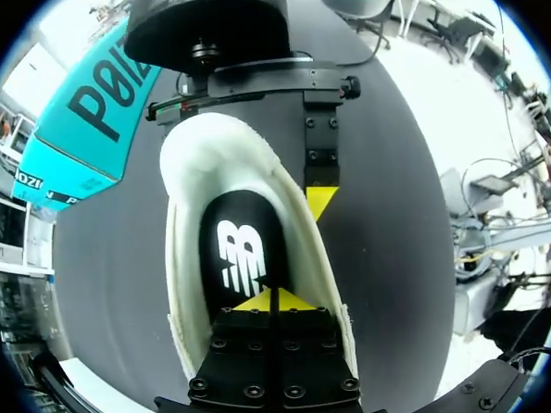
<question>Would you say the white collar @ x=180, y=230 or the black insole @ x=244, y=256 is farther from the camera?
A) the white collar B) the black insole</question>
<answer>B</answer>
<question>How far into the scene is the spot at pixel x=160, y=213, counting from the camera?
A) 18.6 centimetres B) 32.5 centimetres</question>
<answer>A</answer>
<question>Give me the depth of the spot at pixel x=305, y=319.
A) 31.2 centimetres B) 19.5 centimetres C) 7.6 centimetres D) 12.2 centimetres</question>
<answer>C</answer>
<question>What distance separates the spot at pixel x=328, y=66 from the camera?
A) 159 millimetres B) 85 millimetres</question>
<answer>B</answer>
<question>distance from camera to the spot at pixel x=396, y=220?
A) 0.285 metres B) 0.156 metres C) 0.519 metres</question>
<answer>B</answer>
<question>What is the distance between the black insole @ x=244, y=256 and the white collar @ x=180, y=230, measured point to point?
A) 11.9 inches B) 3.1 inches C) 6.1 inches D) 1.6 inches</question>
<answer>D</answer>
